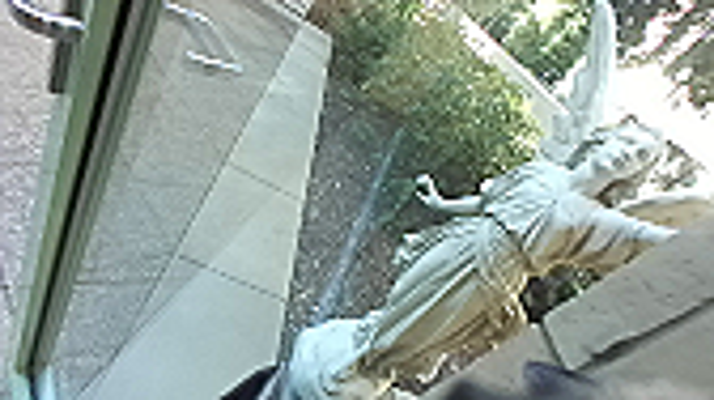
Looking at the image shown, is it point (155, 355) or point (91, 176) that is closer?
point (91, 176)

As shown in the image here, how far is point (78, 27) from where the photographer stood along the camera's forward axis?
44.7 centimetres

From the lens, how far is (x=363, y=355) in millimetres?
972

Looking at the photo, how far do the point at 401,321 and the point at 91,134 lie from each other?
2.410 feet

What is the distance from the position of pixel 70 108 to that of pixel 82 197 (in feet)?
0.54

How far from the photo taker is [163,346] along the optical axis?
129.4cm

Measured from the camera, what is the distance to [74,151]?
52.6 cm

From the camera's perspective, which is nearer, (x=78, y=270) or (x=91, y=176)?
(x=91, y=176)

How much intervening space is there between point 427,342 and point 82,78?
0.84 m

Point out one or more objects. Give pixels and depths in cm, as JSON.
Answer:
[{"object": "winged statue", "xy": [456, 282], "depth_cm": 89.8}]

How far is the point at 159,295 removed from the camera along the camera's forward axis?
49.16 inches

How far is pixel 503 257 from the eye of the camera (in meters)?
0.90

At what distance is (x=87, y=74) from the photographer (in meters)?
0.46

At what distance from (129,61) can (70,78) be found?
0.09m

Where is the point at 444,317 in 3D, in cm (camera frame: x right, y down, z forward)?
(21.0, 27.9, 91.1)

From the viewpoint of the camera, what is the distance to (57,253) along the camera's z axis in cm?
68.0

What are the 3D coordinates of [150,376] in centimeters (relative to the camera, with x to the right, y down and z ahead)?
(-65.8, 56.8, 122.7)

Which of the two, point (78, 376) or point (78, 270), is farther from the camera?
point (78, 376)
